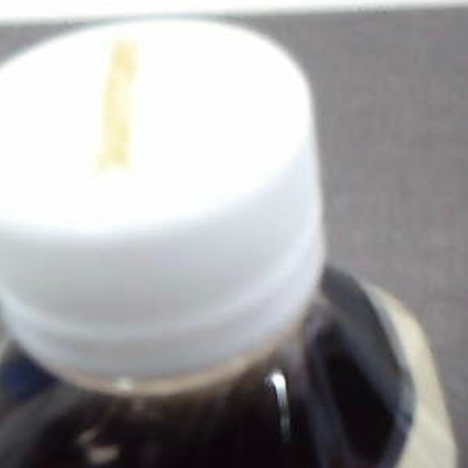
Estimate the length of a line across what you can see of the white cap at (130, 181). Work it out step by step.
Real size ≈ 3.2 cm
Edges: (114, 25), (150, 377)
Size in the image = √((150 - 114)² + (377 - 25)²) = 354 px
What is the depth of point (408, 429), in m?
0.08
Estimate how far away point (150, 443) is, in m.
0.07
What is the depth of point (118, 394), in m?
0.07
